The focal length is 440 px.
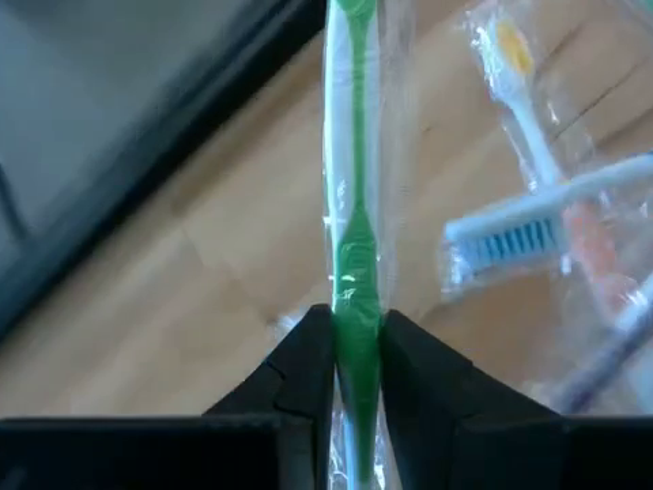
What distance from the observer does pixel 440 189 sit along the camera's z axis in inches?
6.72

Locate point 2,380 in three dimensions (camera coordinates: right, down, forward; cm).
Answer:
(-18.1, 7.5, 23.7)

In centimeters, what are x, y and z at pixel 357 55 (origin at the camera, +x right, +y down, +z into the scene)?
(0.7, -4.6, 10.7)

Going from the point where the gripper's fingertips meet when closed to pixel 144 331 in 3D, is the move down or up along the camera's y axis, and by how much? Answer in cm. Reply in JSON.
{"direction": "down", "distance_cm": 2.1}

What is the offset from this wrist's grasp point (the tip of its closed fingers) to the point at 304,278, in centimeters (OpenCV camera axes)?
(-1.6, -0.6, 7.3)

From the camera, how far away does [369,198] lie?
10.1 centimetres

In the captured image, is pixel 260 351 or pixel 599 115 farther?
pixel 260 351

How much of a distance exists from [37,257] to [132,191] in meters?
0.067

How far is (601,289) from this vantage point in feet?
0.449

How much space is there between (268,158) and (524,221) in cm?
11.4

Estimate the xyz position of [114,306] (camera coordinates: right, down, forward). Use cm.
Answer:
(-10.7, 3.1, 21.9)

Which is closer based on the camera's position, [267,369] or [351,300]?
[267,369]

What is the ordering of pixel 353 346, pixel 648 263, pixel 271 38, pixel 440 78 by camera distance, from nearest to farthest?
pixel 353 346 → pixel 648 263 → pixel 440 78 → pixel 271 38

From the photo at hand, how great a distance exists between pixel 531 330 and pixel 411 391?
87 mm

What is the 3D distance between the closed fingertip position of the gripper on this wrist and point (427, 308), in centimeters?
5.9

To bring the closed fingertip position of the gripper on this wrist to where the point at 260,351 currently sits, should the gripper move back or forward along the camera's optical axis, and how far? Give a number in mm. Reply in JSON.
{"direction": "forward", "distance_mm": 72}

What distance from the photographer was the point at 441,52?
0.611 feet

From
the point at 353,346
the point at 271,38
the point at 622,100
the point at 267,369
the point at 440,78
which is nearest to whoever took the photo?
the point at 267,369

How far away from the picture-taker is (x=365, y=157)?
0.334 ft

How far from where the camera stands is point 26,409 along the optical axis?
0.224m

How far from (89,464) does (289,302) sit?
0.147 meters

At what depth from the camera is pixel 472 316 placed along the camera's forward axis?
154mm

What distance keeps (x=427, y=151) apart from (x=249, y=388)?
13.6 cm

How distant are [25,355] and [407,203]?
22.0 centimetres

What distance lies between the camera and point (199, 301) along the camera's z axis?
200 mm

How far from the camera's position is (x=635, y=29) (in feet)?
0.518

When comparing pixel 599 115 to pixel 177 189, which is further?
pixel 177 189
